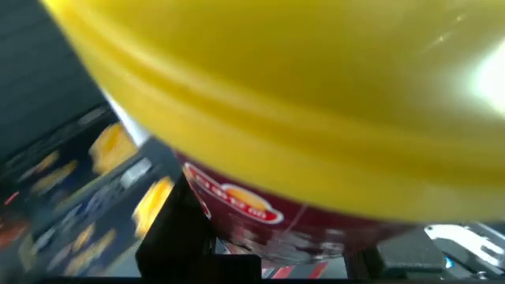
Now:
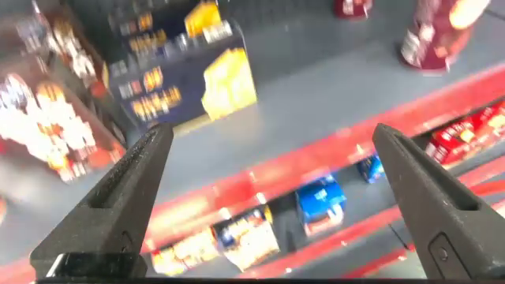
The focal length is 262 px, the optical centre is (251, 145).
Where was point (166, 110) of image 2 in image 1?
[101, 253]
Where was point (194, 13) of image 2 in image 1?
[99, 135]
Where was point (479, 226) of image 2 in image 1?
on the gripper
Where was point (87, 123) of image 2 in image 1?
out of view
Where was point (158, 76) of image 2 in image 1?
[88, 232]
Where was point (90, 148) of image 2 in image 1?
out of view
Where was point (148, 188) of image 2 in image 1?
on the gripper
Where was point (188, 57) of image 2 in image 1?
[115, 206]
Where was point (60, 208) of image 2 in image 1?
out of view
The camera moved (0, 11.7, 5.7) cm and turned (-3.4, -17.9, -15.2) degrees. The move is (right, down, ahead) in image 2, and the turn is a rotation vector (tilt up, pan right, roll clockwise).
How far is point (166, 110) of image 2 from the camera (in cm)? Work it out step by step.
Match in image 1: (101, 253)
Lens distortion: small
With the camera's turn undone = (101, 253) rotated by (3.4, 17.9, 15.2) degrees = (180, 196)
Disparity in y = 196 - 110 = 86 px
Pixels from centre = 196 - 145 = 51 px
Depth = (focal length * move down - pixels from centre * move ahead) / disparity = (262 * 11.7 - 51 * 5.7) / 86 = (3065.4 - 290.7) / 86 = 2774.7 / 86 = 32.3 cm
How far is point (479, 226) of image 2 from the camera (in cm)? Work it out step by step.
Match in image 1: it moves with the camera, so can't triangulate
Depth ≈ 6.9 cm
